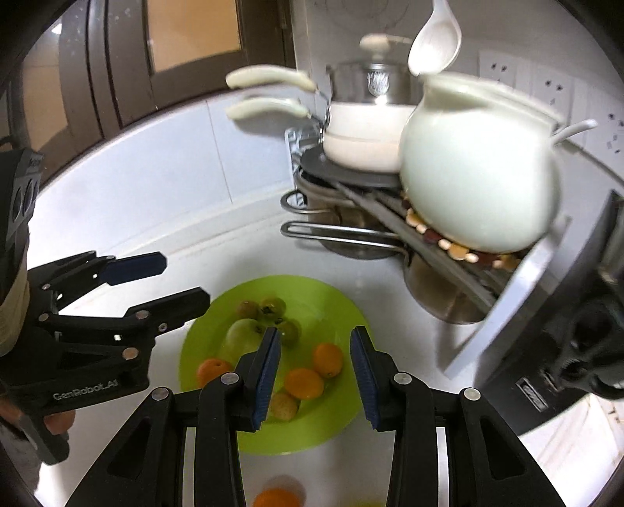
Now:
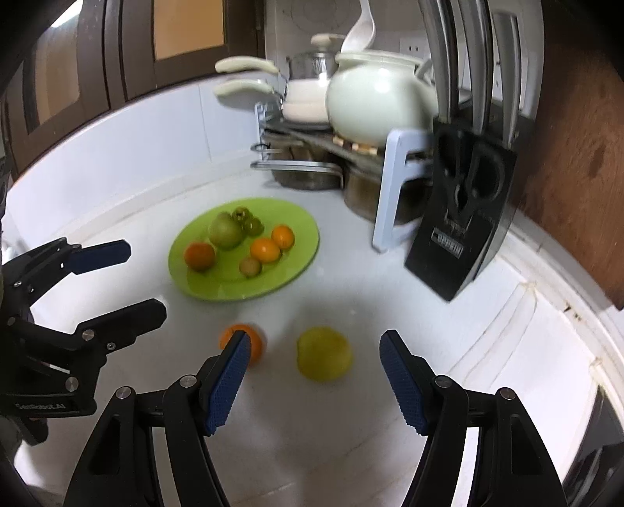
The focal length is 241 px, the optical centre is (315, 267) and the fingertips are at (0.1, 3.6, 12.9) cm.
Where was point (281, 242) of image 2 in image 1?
[325, 372]
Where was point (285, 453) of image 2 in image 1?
out of view
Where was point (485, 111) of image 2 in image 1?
out of view
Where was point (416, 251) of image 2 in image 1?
[492, 391]
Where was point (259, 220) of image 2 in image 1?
[294, 322]
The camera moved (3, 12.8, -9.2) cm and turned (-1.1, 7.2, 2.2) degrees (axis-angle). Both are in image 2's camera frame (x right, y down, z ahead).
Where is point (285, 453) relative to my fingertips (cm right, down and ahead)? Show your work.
Same point in image 1: out of view, so can't triangulate
Depth by eye ≈ 15.5 cm
Right of the camera ≈ -2.5 cm
Down from the camera ≈ 15.5 cm
From the fingertips = (right, down, depth) − fingertips = (-2.5, 15.5, 15.5) − (0.1, 3.6, 12.9) = (-2.6, 11.9, 2.6) cm
Would closing now pinch that exact spot? no
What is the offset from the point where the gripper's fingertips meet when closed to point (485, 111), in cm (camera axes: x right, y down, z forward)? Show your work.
Same point in image 1: out of view, so can't triangulate
Depth by eye ≈ 12.2 cm
Right of the camera ≈ 13.2 cm
Down from the camera ≈ -12.1 cm
From the fingertips = (right, down, depth) − fingertips = (13.2, -12.1, 12.2) − (0.1, 3.6, 12.9) = (13.1, -15.7, -0.7) cm
Would closing now pinch that exact spot? no
